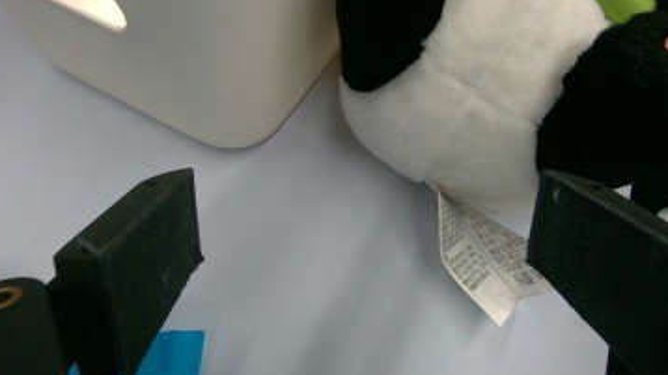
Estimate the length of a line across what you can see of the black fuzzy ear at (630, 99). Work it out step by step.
Real span ≈ 5.5 cm
Edge pixels: (630, 21), (630, 181)
Apparent span = 181 − 21 = 160 px
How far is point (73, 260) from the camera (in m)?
0.06
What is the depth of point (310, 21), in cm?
18.1
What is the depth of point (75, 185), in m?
0.22
